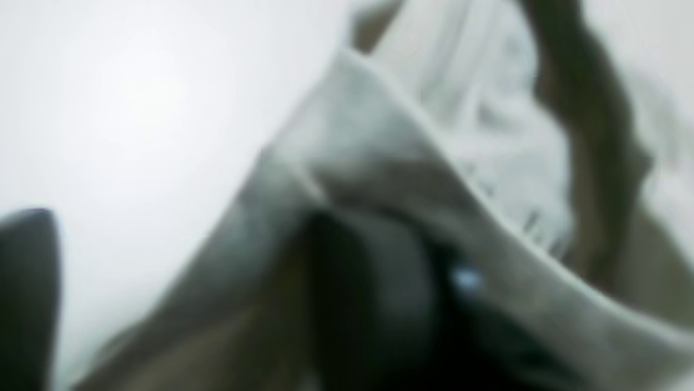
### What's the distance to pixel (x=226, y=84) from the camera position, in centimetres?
20

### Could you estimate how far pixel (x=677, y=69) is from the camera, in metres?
0.33

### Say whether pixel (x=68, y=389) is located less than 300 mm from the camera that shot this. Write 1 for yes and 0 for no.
1

